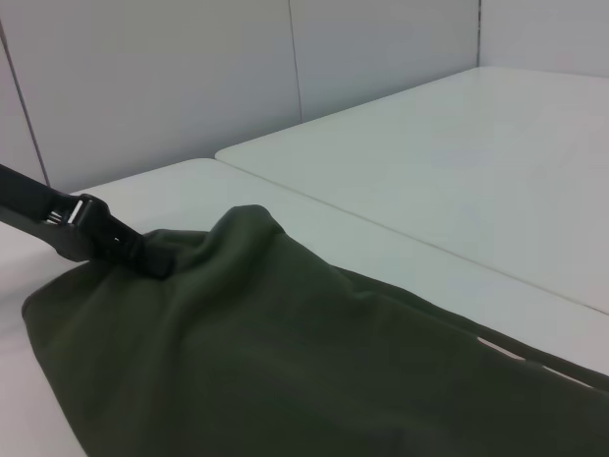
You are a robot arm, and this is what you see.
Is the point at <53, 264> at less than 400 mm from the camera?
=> no
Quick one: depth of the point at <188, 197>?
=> approx. 687 mm
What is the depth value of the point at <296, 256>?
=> approx. 495 mm
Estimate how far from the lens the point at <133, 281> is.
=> approx. 495 mm
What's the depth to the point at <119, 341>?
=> approx. 419 mm
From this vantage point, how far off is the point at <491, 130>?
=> approx. 774 mm
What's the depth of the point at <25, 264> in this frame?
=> approx. 571 mm
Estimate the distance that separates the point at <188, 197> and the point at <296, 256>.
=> approx. 237 mm
